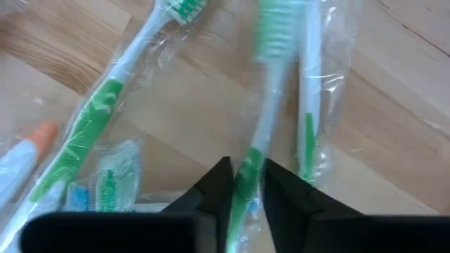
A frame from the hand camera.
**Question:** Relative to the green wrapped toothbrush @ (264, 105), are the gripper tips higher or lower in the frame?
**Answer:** lower

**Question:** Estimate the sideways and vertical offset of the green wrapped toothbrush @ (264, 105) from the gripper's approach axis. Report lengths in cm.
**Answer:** 0.9 cm right / 2.6 cm up

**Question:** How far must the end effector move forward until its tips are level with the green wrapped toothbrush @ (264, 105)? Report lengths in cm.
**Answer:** 1.3 cm

